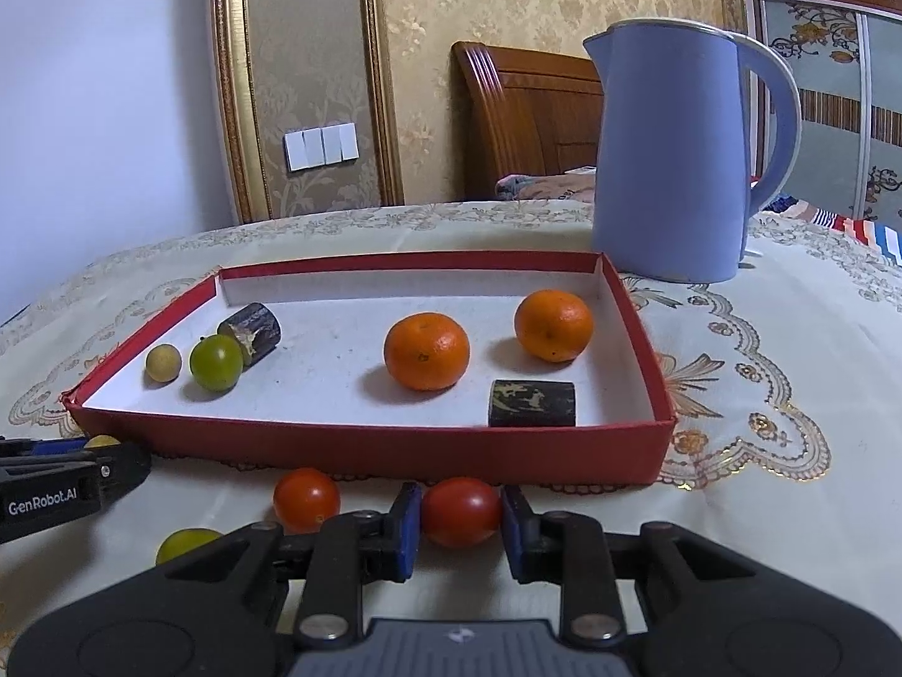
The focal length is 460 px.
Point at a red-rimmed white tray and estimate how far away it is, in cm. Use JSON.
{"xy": [322, 403], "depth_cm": 24.3}
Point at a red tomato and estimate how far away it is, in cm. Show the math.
Pixel: (460, 510)
Edges: (461, 477), (461, 547)
Span in pixels = 547 - 477 = 70 px
Real span ≈ 2.2 cm
Depth = focal length · real span / span in pixels = 460 · 2.2 / 70 = 14.5 cm
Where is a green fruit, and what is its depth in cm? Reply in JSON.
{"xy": [215, 359], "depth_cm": 24.5}
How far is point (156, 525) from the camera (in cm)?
17.2
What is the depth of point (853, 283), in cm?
36.0
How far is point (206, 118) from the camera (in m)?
0.818
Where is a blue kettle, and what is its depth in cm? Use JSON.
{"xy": [674, 201], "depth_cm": 33.6}
